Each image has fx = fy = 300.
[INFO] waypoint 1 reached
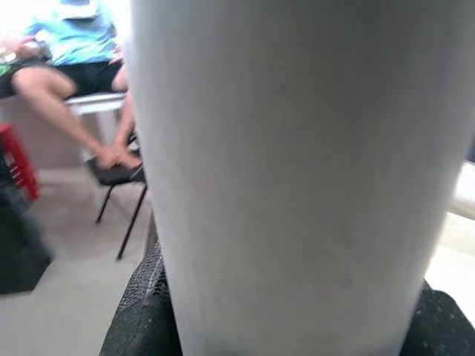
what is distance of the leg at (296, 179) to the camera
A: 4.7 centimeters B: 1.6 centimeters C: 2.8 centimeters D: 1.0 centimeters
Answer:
A
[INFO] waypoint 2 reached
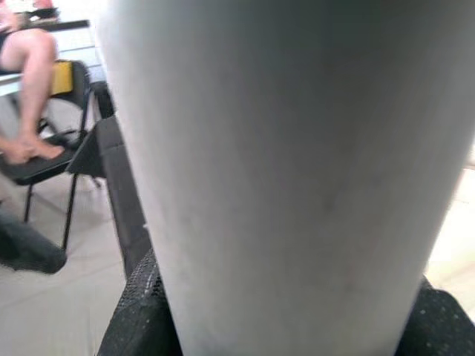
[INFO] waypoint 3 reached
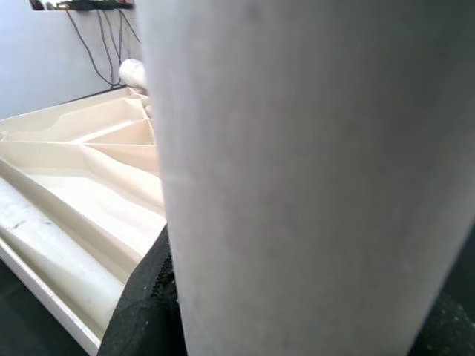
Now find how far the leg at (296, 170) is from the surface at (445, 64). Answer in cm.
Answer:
2.3 centimeters.
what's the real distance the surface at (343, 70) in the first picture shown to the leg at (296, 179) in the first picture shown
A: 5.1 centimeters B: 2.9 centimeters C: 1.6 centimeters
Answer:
C
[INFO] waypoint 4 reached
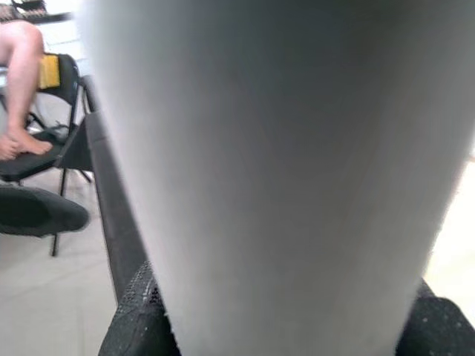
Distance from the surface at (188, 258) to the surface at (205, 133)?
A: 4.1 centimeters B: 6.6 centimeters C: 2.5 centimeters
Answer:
C
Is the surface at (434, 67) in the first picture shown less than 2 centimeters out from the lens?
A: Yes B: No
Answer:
B
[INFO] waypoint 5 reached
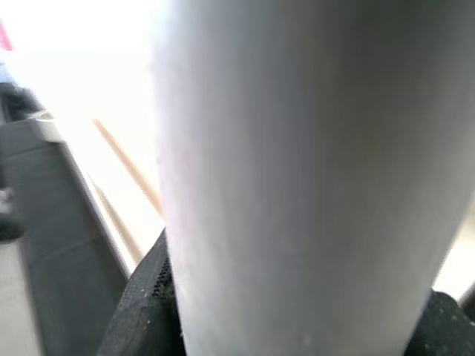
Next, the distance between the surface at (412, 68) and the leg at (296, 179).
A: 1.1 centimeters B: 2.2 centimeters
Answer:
B
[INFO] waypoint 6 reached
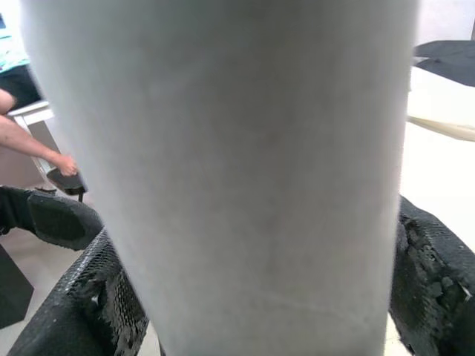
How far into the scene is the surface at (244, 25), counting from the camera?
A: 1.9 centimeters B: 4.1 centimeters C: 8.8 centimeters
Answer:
B
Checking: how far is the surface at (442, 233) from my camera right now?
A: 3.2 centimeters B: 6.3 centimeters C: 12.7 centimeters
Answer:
B
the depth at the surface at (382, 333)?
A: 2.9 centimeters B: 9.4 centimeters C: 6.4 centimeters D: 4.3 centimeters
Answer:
C
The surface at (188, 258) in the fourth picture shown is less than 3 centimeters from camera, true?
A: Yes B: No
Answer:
B
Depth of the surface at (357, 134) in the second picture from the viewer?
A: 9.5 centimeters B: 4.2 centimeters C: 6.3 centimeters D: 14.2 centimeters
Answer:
B
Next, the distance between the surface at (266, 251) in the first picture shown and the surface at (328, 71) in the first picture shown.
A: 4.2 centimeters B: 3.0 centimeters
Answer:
B
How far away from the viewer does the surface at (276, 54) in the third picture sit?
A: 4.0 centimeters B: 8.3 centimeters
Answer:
A
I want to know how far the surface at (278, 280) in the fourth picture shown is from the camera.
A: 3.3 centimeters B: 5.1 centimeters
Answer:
B
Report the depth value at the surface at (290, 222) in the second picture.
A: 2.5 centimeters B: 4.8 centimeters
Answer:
B
